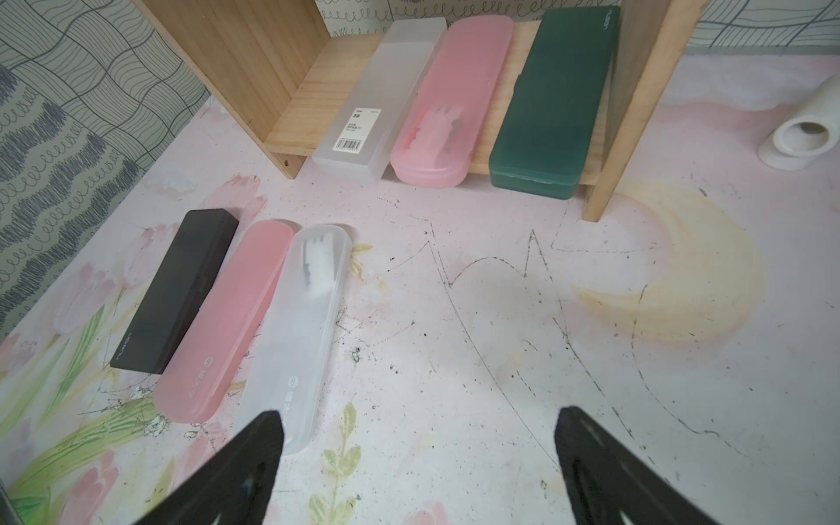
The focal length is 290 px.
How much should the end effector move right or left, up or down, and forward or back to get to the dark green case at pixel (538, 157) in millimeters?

93 millimeters right, 50 millimeters up, 175 millimeters forward.

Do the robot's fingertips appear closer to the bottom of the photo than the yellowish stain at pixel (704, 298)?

Yes.

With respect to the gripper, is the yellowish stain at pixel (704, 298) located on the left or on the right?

Right.

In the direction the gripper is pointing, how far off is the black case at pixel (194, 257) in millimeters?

264 millimeters.

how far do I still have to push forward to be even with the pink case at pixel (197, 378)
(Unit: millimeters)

151 millimeters.

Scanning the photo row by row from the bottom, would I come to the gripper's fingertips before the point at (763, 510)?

No.

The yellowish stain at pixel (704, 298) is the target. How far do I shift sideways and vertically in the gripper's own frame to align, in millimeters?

234 millimeters right, 47 millimeters down.

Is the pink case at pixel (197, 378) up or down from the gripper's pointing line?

Down.

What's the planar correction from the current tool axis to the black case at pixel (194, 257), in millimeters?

280 millimeters left, 78 millimeters down.

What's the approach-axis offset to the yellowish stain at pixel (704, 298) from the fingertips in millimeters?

139 millimeters.

